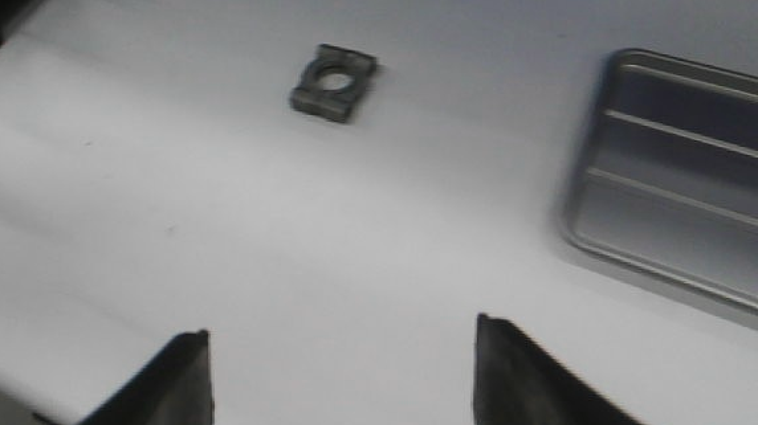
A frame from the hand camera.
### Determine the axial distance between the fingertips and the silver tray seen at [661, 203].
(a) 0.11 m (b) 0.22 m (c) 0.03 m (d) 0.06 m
(b)

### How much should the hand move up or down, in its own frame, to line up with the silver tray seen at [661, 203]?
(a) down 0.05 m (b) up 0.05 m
(a)

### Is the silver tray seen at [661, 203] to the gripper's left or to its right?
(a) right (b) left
(a)

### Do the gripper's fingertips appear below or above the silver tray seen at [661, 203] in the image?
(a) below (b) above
(a)

